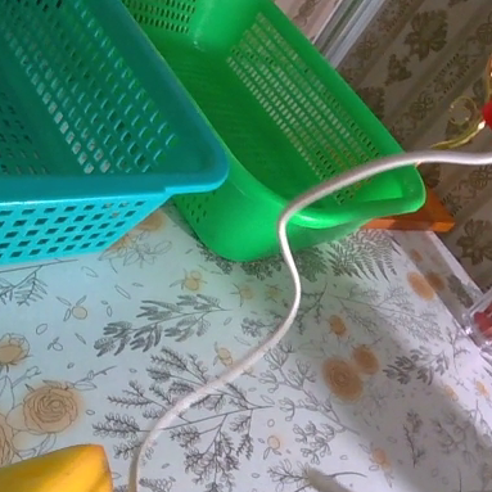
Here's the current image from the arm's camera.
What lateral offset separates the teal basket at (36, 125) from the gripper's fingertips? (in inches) Left by 7.7 in.
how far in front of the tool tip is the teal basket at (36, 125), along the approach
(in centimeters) ~31.6 cm.
